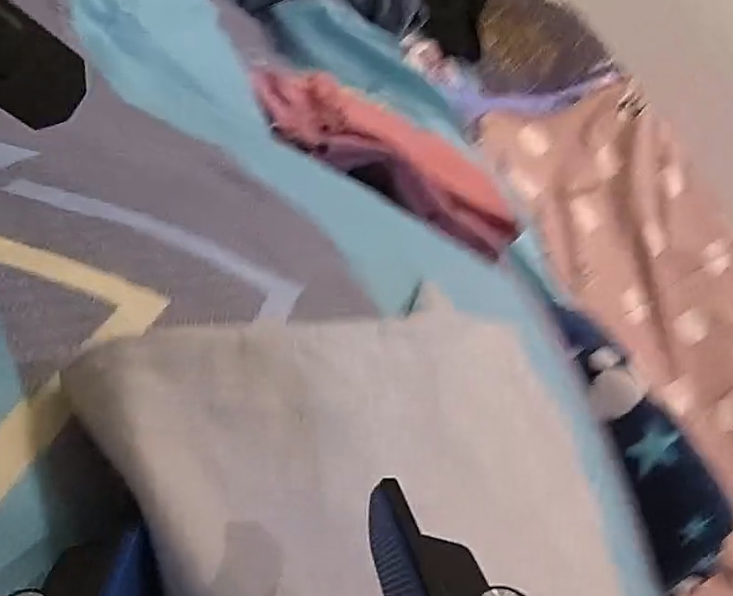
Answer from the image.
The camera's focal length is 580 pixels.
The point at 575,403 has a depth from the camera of 16.6 inches.
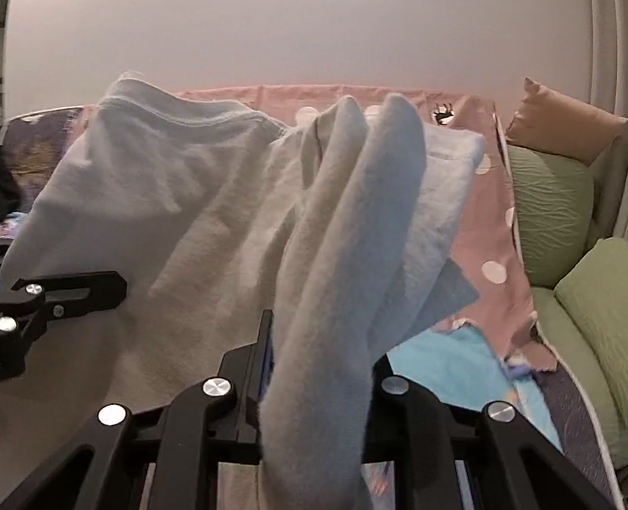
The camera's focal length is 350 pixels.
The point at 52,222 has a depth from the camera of 5.3 inches.
